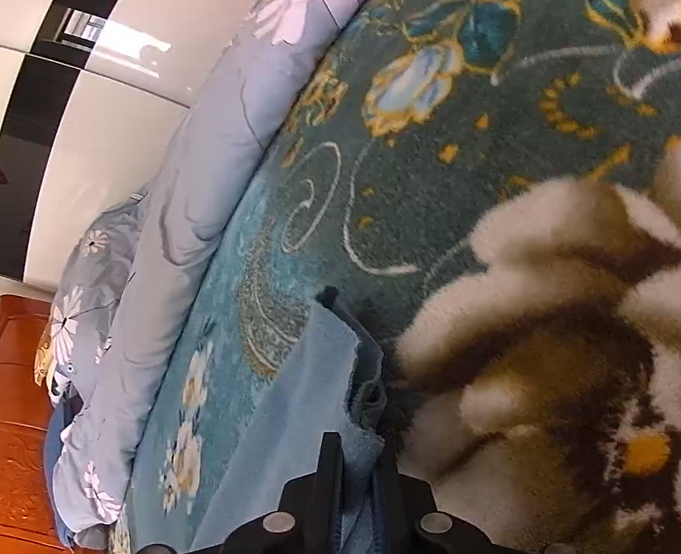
camera to the spot at pixel (493,239) distance pls
[cm]
12.7 centimetres
In the actual world, the spot at pixel (493,239) is how far from the spot at pixel (551,510)? [cm]
8.5 centimetres
What's the depth to the spot at pixel (551,510)? [cm]
7.8 centimetres
the depth at the spot at pixel (295,534)? [cm]
6.9 centimetres
How far is the spot at pixel (512,124) to the spot at pixel (142,85)? [cm]
170.3 centimetres
what is distance between the spot at pixel (471,546) and the spot at pixel (295,534)
[cm]
3.6 centimetres
